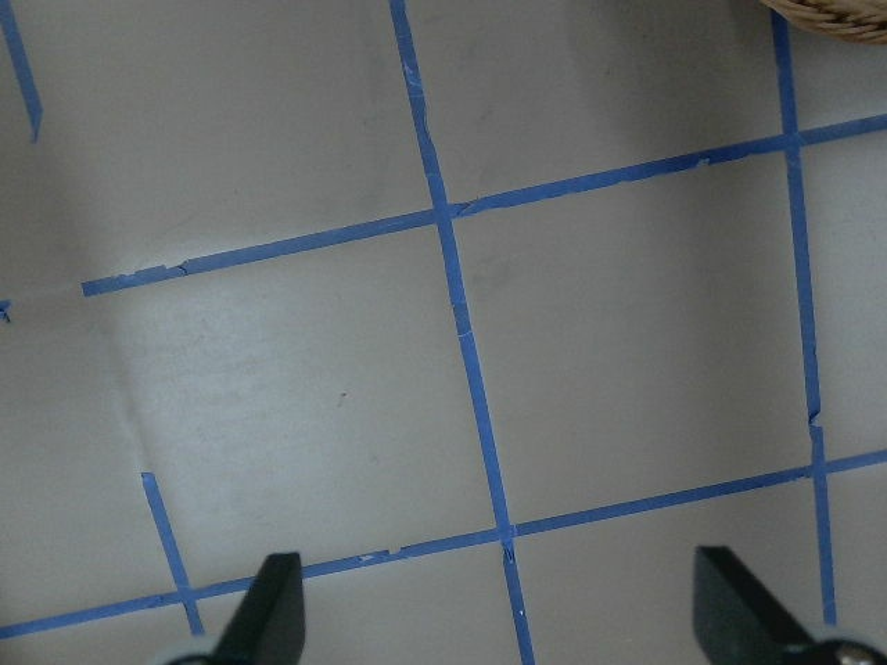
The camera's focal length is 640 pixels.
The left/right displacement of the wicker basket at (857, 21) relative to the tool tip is 0.205 m to the right.
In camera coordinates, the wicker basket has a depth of 0.339 m.
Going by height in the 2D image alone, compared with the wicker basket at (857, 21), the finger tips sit lower.
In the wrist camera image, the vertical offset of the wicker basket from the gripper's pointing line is 0.202 m up.
